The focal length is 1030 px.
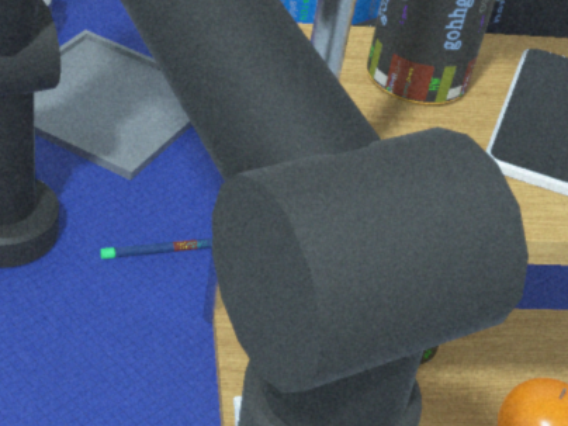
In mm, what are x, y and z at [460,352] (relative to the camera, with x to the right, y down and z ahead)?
(147, 116, 870)

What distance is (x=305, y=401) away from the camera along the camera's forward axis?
0.371 metres

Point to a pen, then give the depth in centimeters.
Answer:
(156, 248), 92.4 centimeters

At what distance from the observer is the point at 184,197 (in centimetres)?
99.4

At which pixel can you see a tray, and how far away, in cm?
[110, 106], 108.3 cm

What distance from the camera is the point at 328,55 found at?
1.490ft

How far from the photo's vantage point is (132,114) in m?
1.077

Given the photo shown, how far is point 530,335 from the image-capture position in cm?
89.7

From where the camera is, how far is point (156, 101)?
1.100 metres

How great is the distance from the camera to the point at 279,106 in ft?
1.190

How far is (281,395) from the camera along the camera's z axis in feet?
1.247
